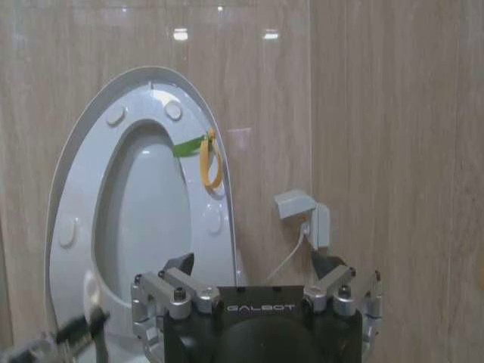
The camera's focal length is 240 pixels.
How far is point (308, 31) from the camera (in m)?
0.841
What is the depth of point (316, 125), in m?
0.809
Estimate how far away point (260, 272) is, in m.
0.876
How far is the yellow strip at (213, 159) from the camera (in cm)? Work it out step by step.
Actual size ~ 4.4 cm
Edge pixels: (200, 159), (221, 159)
Size in the image = 221 - 200 = 21 px
Distance = focal length * actual size / size in the image = 240 * 4.4 / 21 = 50.3 cm
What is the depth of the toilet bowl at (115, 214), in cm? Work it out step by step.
Actual size ~ 39.9 cm
Edge pixels: (48, 214), (232, 214)
Size in the image = 232 - 48 = 184 px
Distance = focal length * actual size / size in the image = 240 * 39.9 / 184 = 52.0 cm
